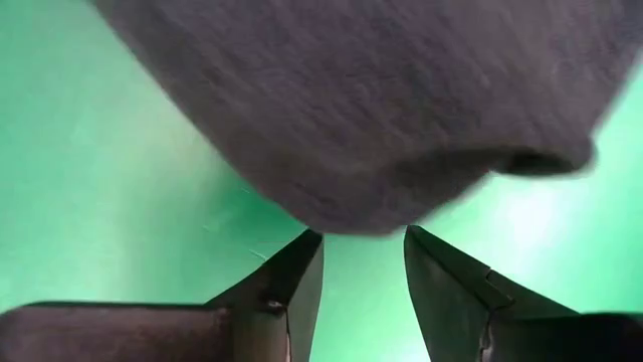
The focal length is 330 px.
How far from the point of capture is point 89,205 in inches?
4.29

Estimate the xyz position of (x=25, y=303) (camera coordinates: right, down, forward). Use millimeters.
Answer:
(-103, 41, 111)

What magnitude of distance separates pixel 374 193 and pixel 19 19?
123 millimetres

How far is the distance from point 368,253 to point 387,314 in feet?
0.100

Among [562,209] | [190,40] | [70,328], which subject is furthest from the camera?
[562,209]

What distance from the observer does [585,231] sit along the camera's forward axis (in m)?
0.153

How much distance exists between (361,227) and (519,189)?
76 millimetres

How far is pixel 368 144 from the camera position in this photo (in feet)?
0.382

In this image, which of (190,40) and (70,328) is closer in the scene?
(70,328)

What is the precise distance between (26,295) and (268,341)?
0.113 m

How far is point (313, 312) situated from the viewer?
8.5 centimetres

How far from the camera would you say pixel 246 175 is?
11.4cm

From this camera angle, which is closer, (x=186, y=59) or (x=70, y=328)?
(x=70, y=328)

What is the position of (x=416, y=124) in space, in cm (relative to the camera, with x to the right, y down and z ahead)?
(3.3, -2.2, 11.7)

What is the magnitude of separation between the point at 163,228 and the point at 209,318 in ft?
0.299

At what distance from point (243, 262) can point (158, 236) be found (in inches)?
1.24

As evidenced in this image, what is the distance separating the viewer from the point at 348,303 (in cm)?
13.5

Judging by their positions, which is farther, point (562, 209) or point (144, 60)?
point (562, 209)

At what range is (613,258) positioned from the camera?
0.526 ft

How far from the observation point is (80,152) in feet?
0.346

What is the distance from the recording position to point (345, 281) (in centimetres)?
13.3

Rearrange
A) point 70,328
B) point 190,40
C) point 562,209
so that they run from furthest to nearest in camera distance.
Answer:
point 562,209 → point 190,40 → point 70,328

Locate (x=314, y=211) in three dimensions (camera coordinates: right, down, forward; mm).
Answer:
(-3, 10, 118)
